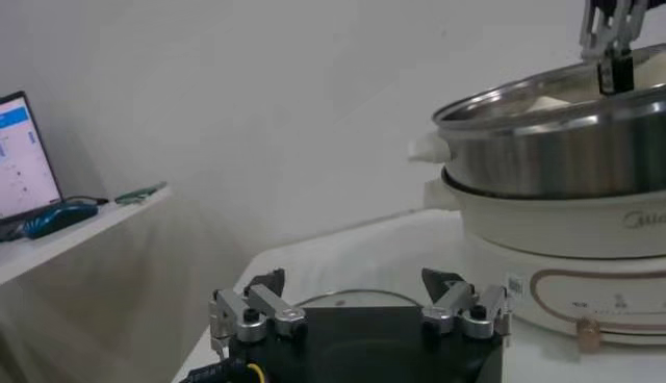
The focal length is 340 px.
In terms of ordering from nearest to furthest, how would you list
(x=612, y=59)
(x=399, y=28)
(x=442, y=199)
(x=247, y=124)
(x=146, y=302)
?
(x=612, y=59) < (x=442, y=199) < (x=399, y=28) < (x=247, y=124) < (x=146, y=302)

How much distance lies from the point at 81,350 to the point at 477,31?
124.6 cm

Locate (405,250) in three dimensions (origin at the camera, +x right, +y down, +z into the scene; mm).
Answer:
(118, 95, 584)

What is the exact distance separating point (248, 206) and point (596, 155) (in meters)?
0.65

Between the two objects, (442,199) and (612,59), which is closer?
(612,59)

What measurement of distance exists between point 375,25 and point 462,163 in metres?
0.40

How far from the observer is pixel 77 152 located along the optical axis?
765 millimetres

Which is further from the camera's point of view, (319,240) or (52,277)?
(52,277)

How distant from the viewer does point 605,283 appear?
27.3 cm

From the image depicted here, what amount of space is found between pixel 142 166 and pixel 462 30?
716 mm

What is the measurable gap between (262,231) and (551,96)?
59.7 cm

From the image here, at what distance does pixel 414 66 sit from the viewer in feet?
2.09

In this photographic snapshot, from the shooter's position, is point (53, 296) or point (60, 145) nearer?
point (60, 145)

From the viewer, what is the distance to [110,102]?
723 mm

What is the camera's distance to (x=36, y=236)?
1.627 feet

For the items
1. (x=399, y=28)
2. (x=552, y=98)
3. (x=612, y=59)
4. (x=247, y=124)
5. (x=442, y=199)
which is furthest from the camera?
(x=247, y=124)

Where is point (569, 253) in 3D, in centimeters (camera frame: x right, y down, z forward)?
(19.4, 4.9, 28.2)

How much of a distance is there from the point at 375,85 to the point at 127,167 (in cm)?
57.4

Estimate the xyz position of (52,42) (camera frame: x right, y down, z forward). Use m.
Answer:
(-0.585, -0.314, 0.698)

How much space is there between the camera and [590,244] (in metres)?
0.27

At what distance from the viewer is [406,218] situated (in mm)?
708

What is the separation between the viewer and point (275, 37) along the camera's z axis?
0.65 metres

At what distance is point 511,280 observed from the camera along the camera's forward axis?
335mm
